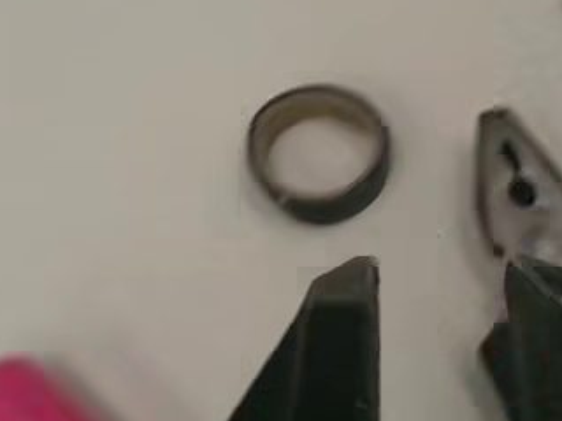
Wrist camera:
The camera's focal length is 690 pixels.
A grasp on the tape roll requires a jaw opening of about 4.2 cm.
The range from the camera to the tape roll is 21.4 cm.
